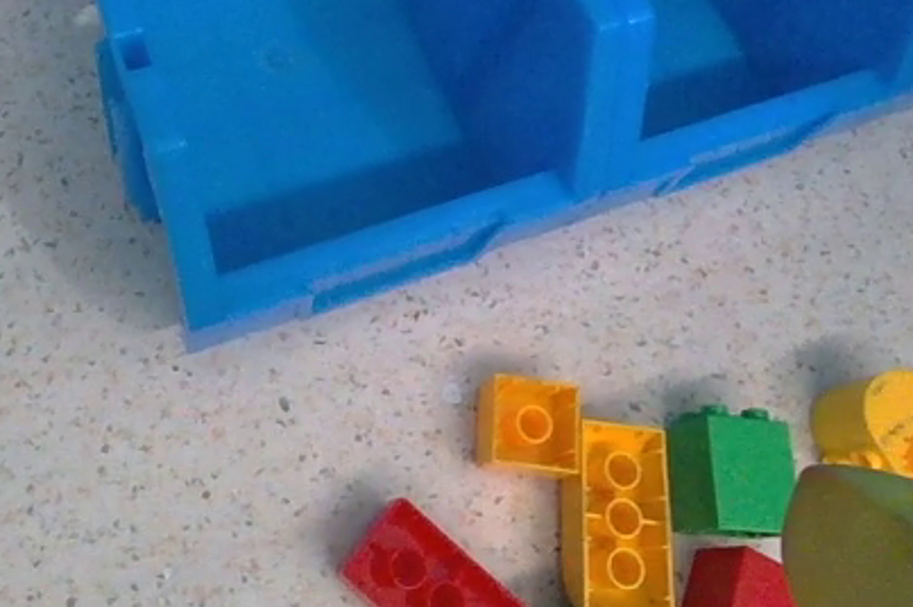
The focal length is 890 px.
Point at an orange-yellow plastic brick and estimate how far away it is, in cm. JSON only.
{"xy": [615, 506], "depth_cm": 30.6}
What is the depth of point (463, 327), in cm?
34.3
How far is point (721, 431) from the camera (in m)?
0.31
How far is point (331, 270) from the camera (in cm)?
28.5
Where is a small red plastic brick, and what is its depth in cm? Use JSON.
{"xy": [413, 574], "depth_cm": 28.7}
